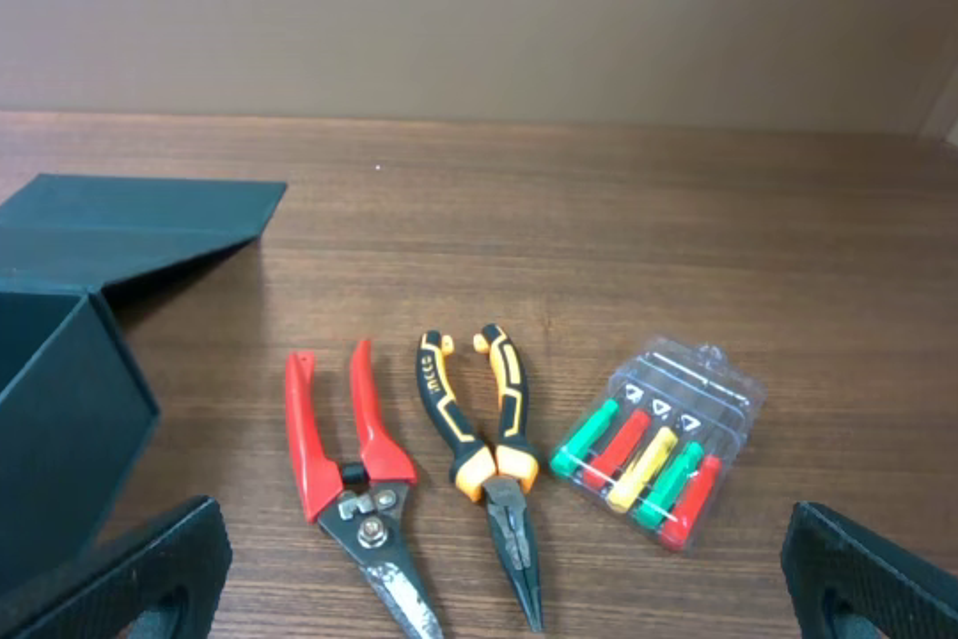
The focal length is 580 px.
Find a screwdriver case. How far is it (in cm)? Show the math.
Pixel: (644, 455)
Endpoints: (605, 390), (728, 471)
Span in the image = √((728 - 605)² + (471 - 390)²) = 147 px
Physical span ≈ 7.2 cm
Depth = focal length · physical span / span in the image = 580 · 7.2 / 147 = 28.4 cm
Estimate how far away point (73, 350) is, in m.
0.229
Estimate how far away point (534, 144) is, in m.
0.553
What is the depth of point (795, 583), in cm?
9.1
